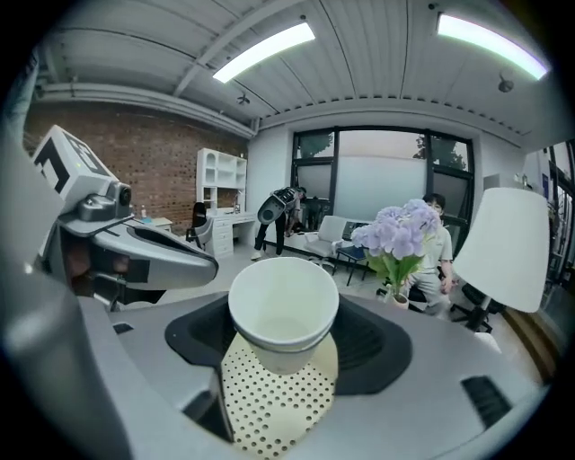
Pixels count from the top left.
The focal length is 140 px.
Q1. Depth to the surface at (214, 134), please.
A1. 7.2ft

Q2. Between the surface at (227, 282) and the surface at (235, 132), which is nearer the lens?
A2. the surface at (227, 282)

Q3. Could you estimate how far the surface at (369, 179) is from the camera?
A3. 6.9ft

